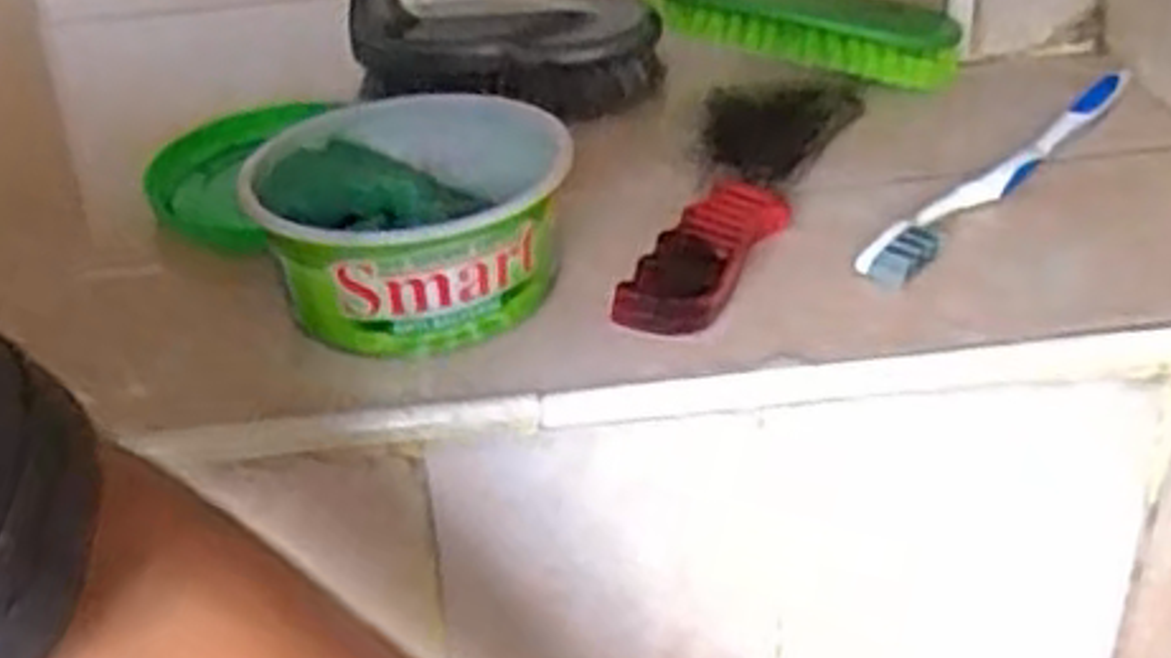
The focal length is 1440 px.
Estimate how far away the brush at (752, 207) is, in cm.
52.3
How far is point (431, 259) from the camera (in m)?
0.473
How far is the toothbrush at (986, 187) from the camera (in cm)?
51.5
